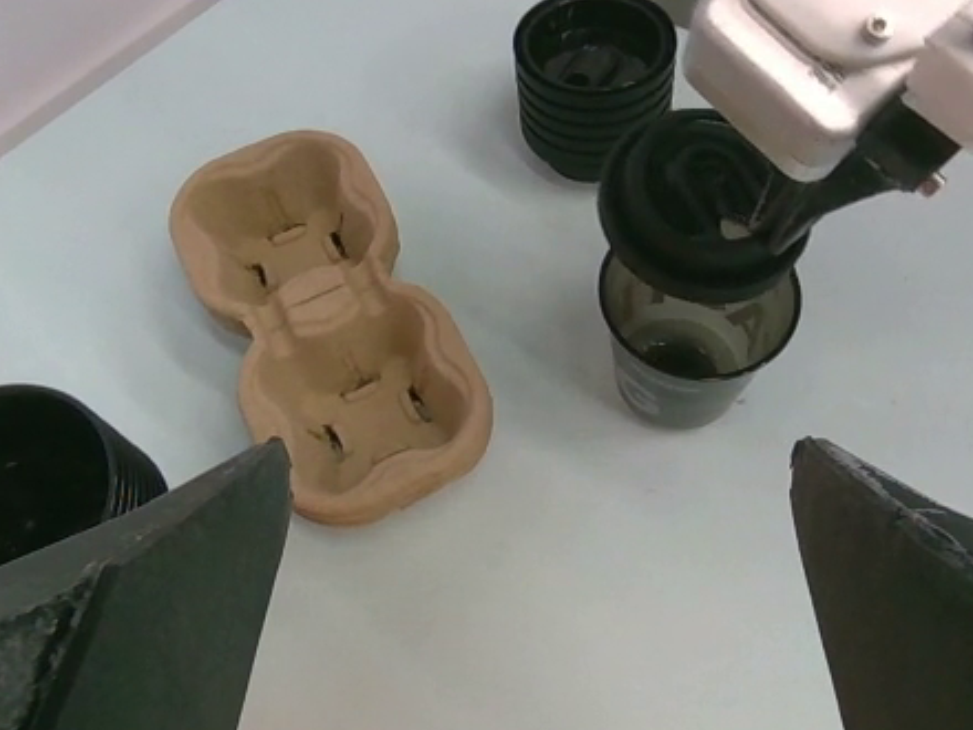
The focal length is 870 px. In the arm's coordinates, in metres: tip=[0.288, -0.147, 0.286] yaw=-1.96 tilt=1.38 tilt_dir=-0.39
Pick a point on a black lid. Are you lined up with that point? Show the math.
Black lid: at (684, 178)
Going straight down, the gripper lands at: (566, 694)
Gap right in the picture: about 0.054 m
Gap up in the picture: about 0.178 m
Picture right, in the arm's axes = (cos(yaw), sin(yaw)) = (cos(-1.96), sin(-1.96)) = (-0.379, -0.925)
Picture up, in the arm's axes = (-sin(yaw), cos(yaw)) = (0.925, -0.379)
Move = gap right * picture right + gap up * picture up = 0.054 * (-0.379, -0.925) + 0.178 * (0.925, -0.379) = (0.144, -0.117) m
Target = tip + move = (0.288, -0.147) + (0.144, -0.117) = (0.432, -0.264) m
Length of the move = sqrt(0.144^2 + (-0.117)^2) = 0.186 m
Lined up (within 0.02 m)? 0.186 >= 0.02, so no
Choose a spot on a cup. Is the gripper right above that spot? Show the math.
Cup: at (12, 467)
Going straight down, the gripper lands at: (566, 694)
Gap right in the picture: about -0.220 m
Gap up in the picture: about 0.074 m
Picture right, in the arm's axes = (cos(yaw), sin(yaw)) = (cos(-1.96), sin(-1.96)) = (-0.379, -0.925)
Picture up, in the arm's axes = (-sin(yaw), cos(yaw)) = (0.925, -0.379)
Move = gap right * picture right + gap up * picture up = -0.220 * (-0.379, -0.925) + 0.074 * (0.925, -0.379) = (0.152, 0.175) m
Target = tip + move = (0.288, -0.147) + (0.152, 0.175) = (0.440, 0.028) m
Length of the move = sqrt(0.152^2 + 0.175^2) = 0.232 m
Lined up (within 0.02 m)? 0.232 >= 0.02, so no
